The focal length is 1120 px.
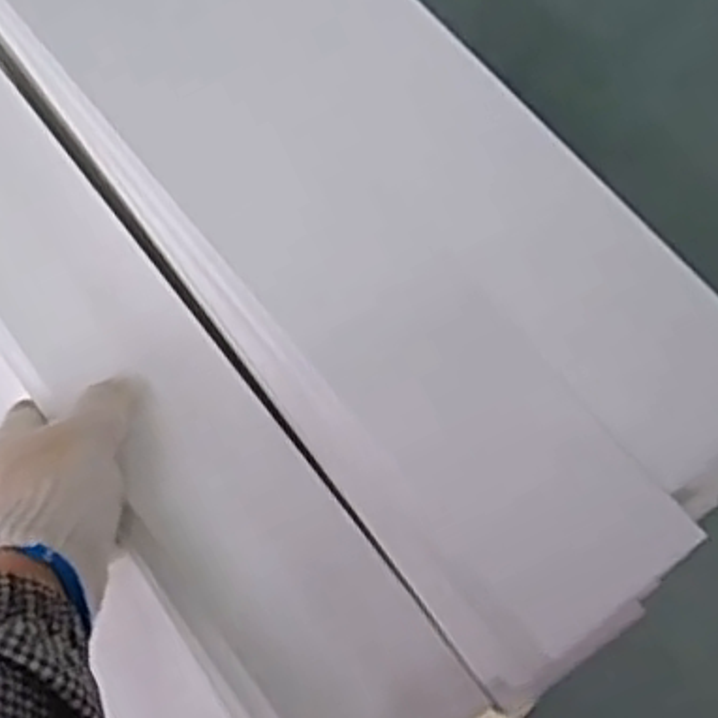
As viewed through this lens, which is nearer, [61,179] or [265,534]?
[265,534]

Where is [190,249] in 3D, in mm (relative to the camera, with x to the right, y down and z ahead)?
(-90, -59, 589)

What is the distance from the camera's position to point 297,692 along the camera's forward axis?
19.39 inches

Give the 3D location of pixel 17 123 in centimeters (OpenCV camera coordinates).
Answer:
(-18.8, -13.0, 60.0)

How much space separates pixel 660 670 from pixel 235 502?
114.1 cm

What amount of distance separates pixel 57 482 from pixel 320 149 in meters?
0.226

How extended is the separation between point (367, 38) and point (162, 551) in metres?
0.275

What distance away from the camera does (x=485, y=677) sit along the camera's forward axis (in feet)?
1.611

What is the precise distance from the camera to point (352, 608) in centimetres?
51.0

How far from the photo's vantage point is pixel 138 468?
0.532 metres

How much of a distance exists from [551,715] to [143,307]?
1.155 meters

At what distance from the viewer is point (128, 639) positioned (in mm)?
552

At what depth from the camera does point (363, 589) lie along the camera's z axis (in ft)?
1.687

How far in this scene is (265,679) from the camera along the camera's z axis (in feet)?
1.626

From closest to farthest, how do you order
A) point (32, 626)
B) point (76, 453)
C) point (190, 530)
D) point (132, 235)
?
point (32, 626) < point (76, 453) < point (190, 530) < point (132, 235)

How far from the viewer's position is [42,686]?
0.388 meters

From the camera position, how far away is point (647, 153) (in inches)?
62.95

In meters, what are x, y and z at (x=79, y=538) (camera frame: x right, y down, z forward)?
(-0.117, 0.075, 0.459)

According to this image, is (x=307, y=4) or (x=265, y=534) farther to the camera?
(x=307, y=4)

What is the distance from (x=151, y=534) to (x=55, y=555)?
0.266ft

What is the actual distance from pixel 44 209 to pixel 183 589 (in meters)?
0.215

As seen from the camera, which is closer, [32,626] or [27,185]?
[32,626]

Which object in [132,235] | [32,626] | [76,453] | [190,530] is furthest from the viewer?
[132,235]
